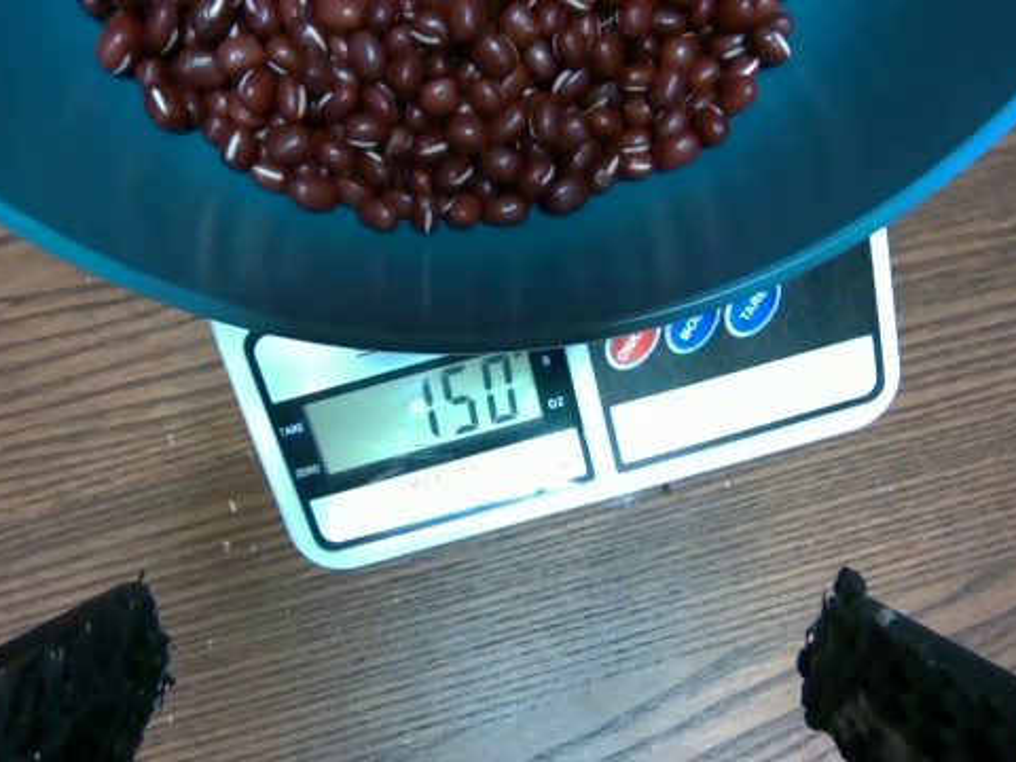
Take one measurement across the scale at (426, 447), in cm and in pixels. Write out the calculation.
True size ~ 15.3 cm
Edge pixels: (256, 450), (896, 360)
Apparent size = sqrt((896 - 256)**2 + (450 - 360)**2) = 646 px
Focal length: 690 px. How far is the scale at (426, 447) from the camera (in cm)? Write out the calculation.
Distance from the camera = focal length * true size / apparent size = 690 * 15.3 / 646 = 16.3 cm
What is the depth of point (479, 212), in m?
0.124
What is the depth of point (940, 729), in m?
0.073
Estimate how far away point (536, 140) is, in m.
0.121
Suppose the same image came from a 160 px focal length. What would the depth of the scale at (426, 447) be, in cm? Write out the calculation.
Distance from the camera = focal length * true size / apparent size = 160 * 15.3 / 646 = 3.8 cm
